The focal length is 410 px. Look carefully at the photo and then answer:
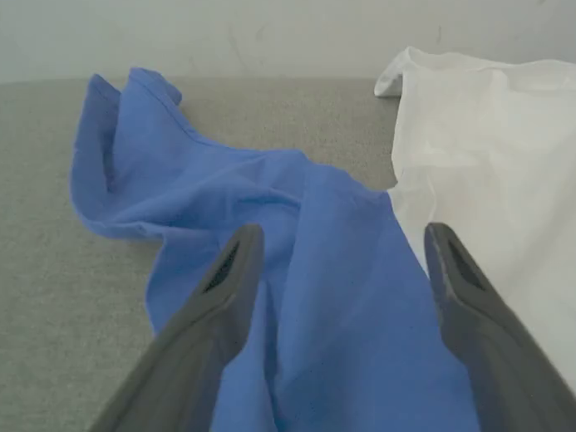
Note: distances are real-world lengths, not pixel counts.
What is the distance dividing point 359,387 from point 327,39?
466 millimetres

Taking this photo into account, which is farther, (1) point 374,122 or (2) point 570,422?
(1) point 374,122

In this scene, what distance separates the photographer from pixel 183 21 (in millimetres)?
512

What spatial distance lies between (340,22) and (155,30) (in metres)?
0.231

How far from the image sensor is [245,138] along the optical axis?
0.305m

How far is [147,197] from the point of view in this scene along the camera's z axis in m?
0.251

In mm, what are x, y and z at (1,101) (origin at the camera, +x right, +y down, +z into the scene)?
(-252, -102, 393)

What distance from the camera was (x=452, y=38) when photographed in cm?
50.1

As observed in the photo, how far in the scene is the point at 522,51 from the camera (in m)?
0.505

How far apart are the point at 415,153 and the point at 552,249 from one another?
9.8cm

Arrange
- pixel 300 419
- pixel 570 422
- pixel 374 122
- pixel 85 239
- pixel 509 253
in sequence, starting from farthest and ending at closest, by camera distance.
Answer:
pixel 374 122, pixel 85 239, pixel 509 253, pixel 300 419, pixel 570 422

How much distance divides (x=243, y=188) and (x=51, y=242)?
0.109 m

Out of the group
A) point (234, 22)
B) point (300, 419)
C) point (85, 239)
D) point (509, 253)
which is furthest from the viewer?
point (234, 22)

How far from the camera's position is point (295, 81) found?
0.373 m

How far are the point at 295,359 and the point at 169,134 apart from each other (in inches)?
7.10

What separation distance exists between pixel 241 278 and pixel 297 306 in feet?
0.242

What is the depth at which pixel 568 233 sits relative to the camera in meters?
0.200

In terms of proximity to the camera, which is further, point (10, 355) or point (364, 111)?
point (364, 111)

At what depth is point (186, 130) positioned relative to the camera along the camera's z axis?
29.4 cm

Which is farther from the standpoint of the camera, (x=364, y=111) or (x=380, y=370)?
(x=364, y=111)

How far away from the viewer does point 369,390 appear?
0.151m

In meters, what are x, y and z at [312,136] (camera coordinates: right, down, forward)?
(0.017, -0.058, 0.299)

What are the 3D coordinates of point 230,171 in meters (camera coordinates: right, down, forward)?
(-0.031, -0.025, 0.232)
